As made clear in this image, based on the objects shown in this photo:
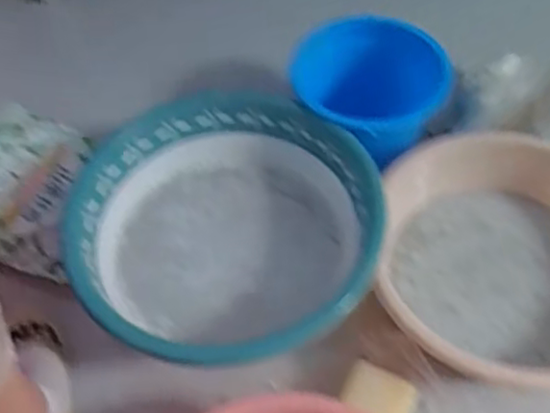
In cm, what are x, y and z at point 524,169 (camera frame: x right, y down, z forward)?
(30.7, -4.6, 83.6)

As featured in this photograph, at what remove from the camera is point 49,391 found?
71.4cm

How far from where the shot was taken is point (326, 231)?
826 mm

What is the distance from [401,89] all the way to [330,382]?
458mm

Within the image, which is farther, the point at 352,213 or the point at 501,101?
the point at 501,101

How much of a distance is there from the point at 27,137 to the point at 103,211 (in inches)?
8.14

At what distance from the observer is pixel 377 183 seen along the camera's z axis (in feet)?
2.657

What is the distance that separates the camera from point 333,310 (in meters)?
0.694

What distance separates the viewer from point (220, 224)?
2.820ft

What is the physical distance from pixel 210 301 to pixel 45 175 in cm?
32.7

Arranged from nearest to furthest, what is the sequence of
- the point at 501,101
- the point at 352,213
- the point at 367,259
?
the point at 367,259, the point at 352,213, the point at 501,101

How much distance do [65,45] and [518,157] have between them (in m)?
0.918

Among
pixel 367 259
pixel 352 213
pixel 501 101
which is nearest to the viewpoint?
pixel 367 259

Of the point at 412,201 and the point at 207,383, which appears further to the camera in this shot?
the point at 412,201

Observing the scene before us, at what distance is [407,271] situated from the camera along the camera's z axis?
83.2cm

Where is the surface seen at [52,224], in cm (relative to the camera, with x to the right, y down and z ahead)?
(-30.3, 2.5, 89.8)

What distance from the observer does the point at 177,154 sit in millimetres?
891

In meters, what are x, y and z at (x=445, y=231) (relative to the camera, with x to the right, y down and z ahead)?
(0.216, 0.031, 0.860)

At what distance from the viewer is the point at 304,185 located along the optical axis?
2.833 feet

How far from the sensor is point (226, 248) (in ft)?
2.757

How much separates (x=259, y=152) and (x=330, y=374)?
299 mm

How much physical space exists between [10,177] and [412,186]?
552 mm

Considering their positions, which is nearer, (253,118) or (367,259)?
(367,259)
